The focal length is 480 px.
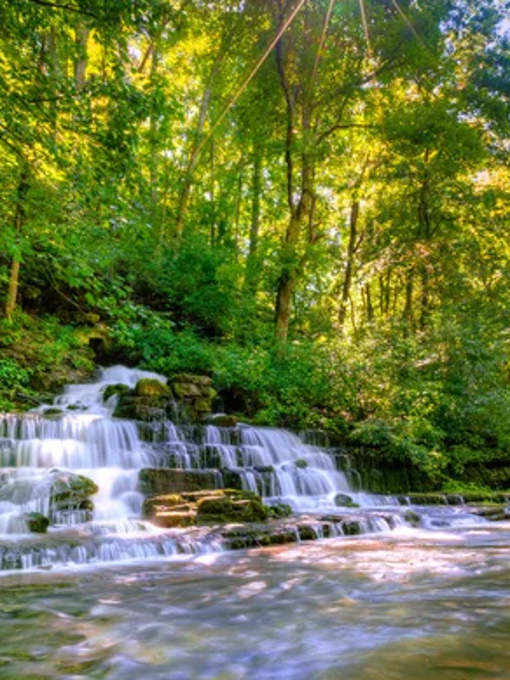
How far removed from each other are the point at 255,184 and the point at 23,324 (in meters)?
13.6

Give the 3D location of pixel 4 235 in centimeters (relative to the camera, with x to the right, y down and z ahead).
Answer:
(-353, -146, 677)

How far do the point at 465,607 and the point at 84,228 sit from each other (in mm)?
8316

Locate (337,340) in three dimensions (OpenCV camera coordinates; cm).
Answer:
(272, 4, 1580)

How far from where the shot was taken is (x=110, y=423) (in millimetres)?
10155

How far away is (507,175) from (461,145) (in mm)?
4413

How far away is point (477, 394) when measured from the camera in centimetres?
1420

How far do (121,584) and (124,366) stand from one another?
35.9 ft

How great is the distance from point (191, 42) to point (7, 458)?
60.2 ft

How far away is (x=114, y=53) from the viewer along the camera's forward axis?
17.7 feet

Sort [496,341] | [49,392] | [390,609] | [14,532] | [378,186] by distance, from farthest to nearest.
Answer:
[378,186], [496,341], [49,392], [14,532], [390,609]

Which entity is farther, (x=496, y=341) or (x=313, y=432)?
(x=496, y=341)

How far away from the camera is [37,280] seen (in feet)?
50.8

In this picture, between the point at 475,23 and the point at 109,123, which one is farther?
the point at 475,23

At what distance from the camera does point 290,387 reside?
46.9 feet

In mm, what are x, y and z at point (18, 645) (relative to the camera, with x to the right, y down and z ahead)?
(-1714, 2218, 3329)

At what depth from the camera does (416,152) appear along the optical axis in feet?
58.7

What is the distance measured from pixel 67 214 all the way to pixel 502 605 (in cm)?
791

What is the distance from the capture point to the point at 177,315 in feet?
60.0

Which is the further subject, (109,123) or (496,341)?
(496,341)

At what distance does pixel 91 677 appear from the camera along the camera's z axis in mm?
2913

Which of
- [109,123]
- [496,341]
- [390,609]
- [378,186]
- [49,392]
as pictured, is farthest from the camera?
[378,186]

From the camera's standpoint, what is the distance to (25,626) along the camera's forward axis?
12.2 feet
